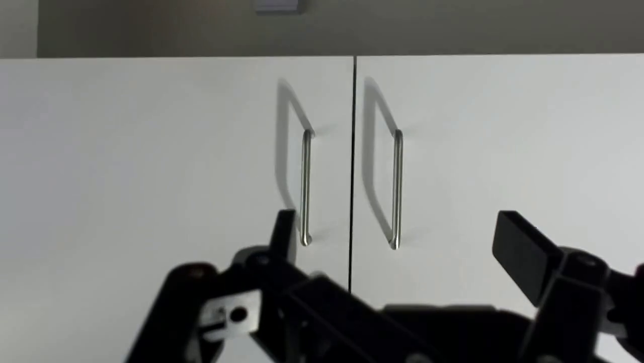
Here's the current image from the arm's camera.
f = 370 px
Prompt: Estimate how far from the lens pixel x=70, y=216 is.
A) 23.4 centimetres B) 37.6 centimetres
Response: B) 37.6 centimetres

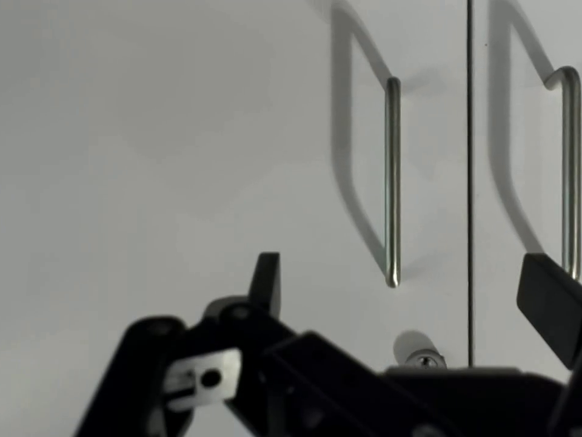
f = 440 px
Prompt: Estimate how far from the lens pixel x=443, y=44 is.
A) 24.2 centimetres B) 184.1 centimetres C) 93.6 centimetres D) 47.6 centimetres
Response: A) 24.2 centimetres

